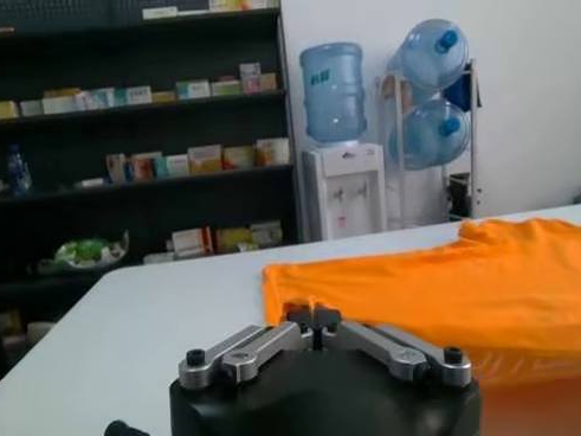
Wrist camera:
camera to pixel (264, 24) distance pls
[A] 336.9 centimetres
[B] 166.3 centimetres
[B] 166.3 centimetres
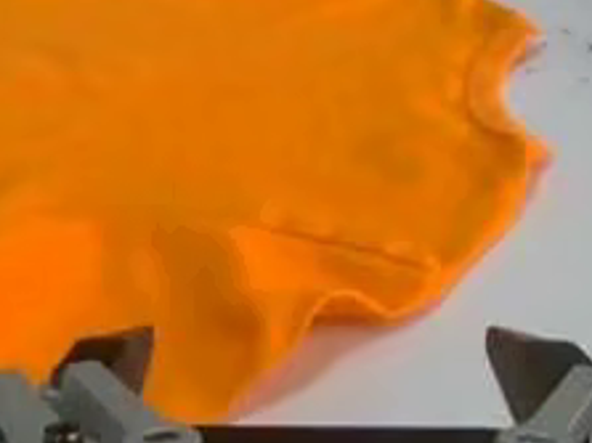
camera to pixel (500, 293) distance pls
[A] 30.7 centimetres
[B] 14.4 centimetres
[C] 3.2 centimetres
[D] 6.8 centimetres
[A] 30.7 centimetres
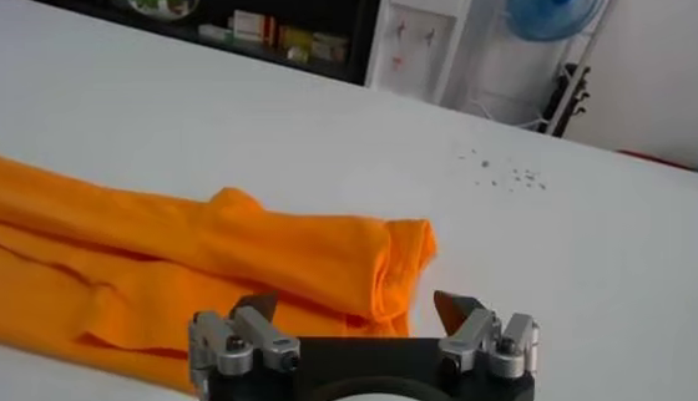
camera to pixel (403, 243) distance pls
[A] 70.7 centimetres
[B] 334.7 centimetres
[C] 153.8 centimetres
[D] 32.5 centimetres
[D] 32.5 centimetres
